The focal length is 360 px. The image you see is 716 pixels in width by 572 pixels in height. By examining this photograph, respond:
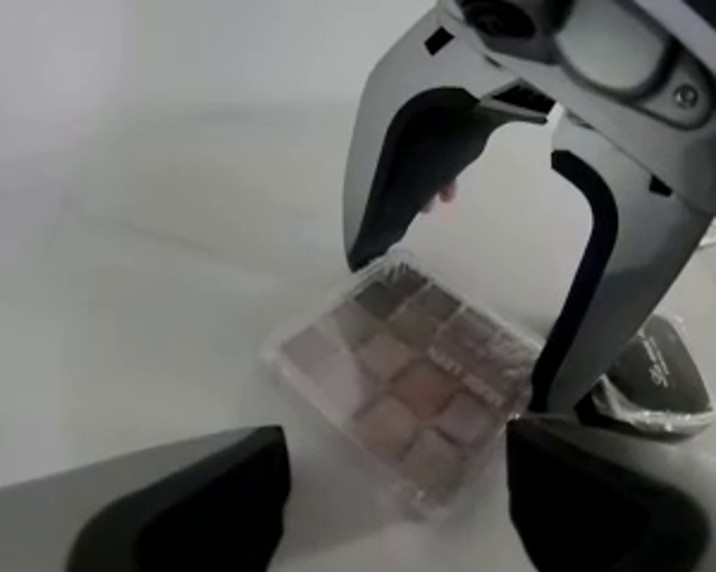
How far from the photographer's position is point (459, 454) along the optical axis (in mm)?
112

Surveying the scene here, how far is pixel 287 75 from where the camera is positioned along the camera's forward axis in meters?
0.29

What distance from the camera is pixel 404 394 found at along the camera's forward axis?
0.13m

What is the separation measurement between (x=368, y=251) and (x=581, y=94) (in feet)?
0.33

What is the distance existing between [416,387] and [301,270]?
74mm

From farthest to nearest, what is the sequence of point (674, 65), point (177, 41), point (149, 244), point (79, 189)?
point (177, 41), point (79, 189), point (149, 244), point (674, 65)

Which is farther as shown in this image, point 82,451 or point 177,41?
point 177,41

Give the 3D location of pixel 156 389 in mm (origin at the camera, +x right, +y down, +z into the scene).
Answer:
(-69, 36, 113)

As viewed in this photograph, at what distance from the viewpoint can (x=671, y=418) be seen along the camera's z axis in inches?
4.03

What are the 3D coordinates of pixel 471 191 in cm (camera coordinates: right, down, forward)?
(8.2, -6.8, 24.5)

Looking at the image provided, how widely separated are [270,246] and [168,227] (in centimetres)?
5.6

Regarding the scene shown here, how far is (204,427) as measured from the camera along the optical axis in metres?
0.11

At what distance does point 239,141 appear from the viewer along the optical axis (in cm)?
25.1

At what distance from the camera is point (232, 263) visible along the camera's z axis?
16.2 cm

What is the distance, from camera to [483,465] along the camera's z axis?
11.0 centimetres

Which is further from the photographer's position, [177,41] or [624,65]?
[177,41]

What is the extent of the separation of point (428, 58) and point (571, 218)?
0.19 meters

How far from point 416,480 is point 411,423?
0.064 feet

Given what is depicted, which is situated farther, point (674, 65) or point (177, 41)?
point (177, 41)

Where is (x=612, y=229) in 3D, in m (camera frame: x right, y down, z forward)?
(0.080, -0.017, 0.098)

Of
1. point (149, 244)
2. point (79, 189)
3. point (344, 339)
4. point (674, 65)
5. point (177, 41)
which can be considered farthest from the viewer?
point (177, 41)

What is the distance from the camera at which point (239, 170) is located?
0.725 ft

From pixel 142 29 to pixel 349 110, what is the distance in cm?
20.0
